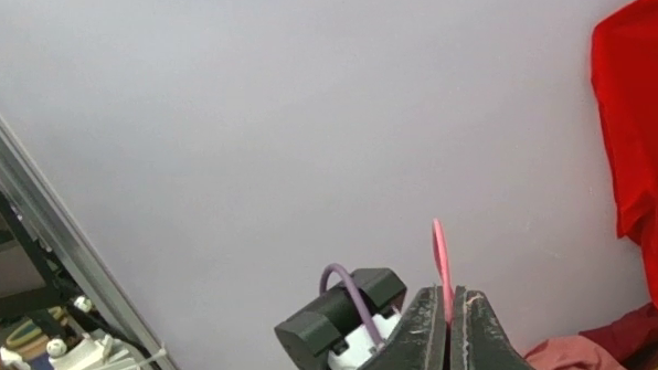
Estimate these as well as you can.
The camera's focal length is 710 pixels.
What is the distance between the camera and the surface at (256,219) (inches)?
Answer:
36
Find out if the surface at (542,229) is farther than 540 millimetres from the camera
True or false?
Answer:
True.
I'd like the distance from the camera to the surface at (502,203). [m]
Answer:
0.94
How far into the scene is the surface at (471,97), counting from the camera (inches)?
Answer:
35
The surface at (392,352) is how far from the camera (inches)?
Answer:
4
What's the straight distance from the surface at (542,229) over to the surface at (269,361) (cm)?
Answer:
41
